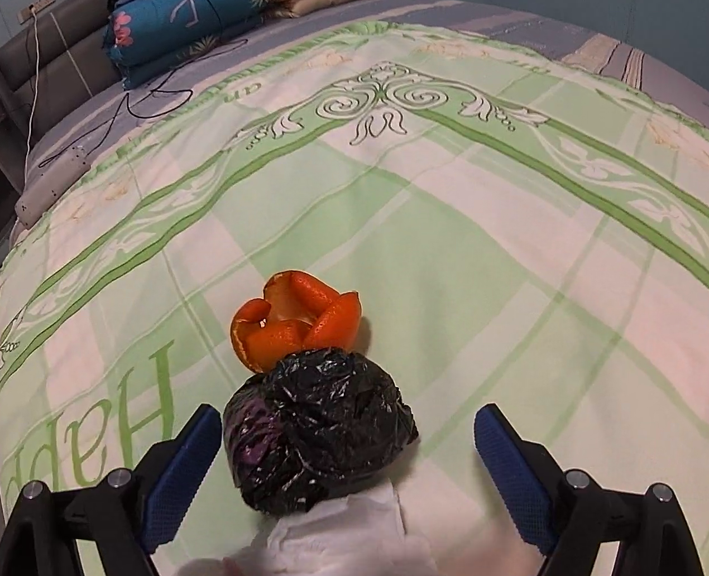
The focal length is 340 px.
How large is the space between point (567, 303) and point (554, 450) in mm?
83

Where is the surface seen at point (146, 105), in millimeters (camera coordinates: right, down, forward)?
(-548, -501, 697)

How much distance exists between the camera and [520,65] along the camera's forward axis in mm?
364

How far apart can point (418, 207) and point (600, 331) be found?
0.140m

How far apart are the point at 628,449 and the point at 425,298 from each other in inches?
5.52

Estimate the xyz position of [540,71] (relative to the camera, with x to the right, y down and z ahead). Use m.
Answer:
(0.252, -0.300, 0.346)

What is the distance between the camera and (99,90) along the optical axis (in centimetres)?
106.3

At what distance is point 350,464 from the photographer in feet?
0.331

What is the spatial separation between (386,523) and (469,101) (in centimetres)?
36.8

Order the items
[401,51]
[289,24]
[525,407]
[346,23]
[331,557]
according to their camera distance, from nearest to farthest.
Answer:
[331,557], [525,407], [401,51], [346,23], [289,24]

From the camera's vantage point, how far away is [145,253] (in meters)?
0.256

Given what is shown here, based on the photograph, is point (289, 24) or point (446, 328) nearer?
point (446, 328)

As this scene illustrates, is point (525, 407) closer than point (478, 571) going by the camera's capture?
No

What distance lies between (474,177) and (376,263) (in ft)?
0.355

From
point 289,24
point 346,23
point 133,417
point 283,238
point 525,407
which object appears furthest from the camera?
point 289,24

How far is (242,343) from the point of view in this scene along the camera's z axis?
0.510 ft

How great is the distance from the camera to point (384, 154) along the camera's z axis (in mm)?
268

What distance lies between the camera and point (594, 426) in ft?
0.419

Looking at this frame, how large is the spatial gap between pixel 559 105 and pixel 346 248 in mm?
300

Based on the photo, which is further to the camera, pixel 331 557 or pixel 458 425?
pixel 458 425

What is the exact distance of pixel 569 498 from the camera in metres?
0.059

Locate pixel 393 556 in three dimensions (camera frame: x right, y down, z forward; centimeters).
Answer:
(1.5, 9.9, 9.8)

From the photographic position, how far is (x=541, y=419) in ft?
0.449
